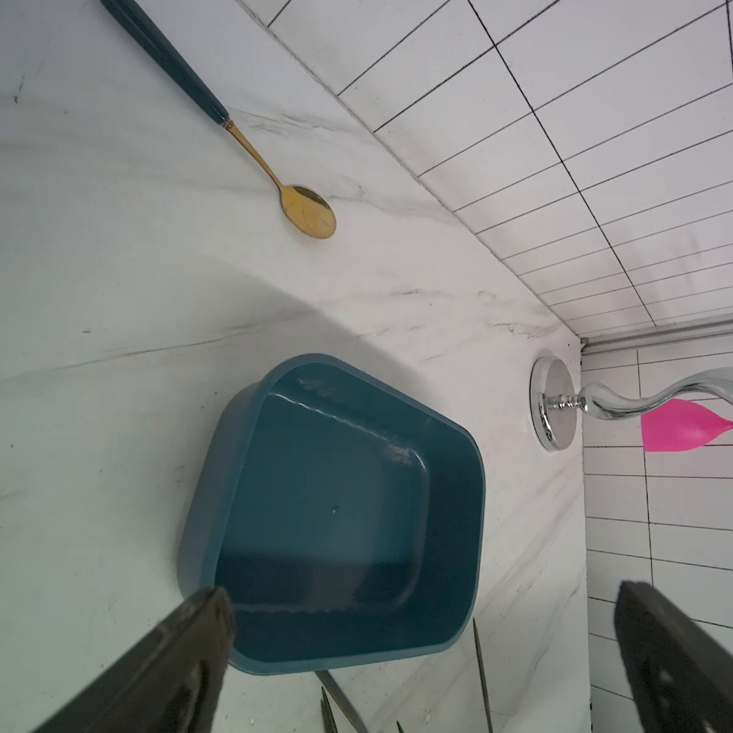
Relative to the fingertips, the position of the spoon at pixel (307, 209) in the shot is higher.
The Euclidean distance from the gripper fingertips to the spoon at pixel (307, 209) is 314 millimeters.
